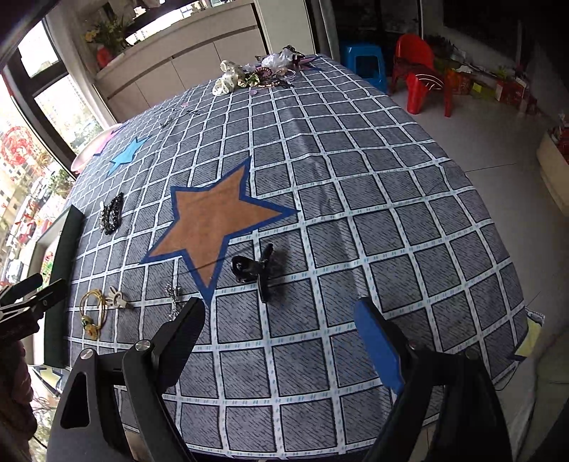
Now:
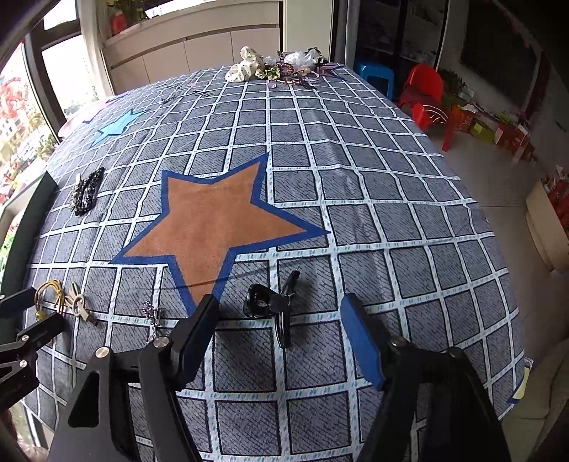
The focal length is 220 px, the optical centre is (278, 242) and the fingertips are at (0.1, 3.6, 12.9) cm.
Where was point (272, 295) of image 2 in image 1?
[252, 263]
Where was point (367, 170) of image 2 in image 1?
[336, 152]
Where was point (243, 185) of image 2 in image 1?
[233, 187]
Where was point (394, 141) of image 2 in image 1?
[366, 119]
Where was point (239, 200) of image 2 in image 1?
[230, 199]
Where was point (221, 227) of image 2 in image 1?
[217, 222]
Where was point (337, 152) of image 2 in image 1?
[308, 143]
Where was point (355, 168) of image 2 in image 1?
[324, 153]
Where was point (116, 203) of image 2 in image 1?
[138, 218]
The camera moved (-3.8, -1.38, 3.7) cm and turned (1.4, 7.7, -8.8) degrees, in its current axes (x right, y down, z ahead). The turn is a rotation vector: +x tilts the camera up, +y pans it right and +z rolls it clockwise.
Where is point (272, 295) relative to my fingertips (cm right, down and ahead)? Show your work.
In image 1: (252, 263)
Lens distortion: small
Without the rotation = (252, 263) rotated by (-1.4, -7.7, 8.8) degrees = (218, 262)
Parallax in x = 218 − 272 = -54 px
Pixels from centre = 218 − 278 = -60 px
Depth = (focal length × move right − pixels from centre × move ahead) ÷ parallax = (220 × (-3.8) − (-60) × 3.7) ÷ (-54) = (-836 − (-222)) ÷ (-54) = -614 ÷ (-54) = 11.4 cm
Right of the camera = (x − centre x) × depth ÷ focal length = (272 − 278) × 11.4 ÷ 220 = -0.3 cm
Down from the camera = (y − centre y) × depth ÷ focal length = (295 − 242) × 11.4 ÷ 220 = 2.7 cm
Offset = (right, down, depth) − fingertips = (-0.3, 2.7, 11.4) − (0.1, 3.6, 12.9) = (-0.4, -0.9, -1.5) cm
Would the fingertips close on that exact spot? maybe
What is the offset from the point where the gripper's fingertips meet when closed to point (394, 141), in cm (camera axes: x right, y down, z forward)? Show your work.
In image 1: (366, 119)
Lens distortion: too large to triangulate
Depth by eye ≈ 22.1 cm
Right of the camera ≈ 14.3 cm
Down from the camera ≈ -12.5 cm
Offset = (right, down, depth) − fingertips = (14.3, -12.5, 22.1) − (0.1, 3.6, 12.9) = (14.2, -16.1, 9.2) cm
Would the fingertips close on that exact spot? no
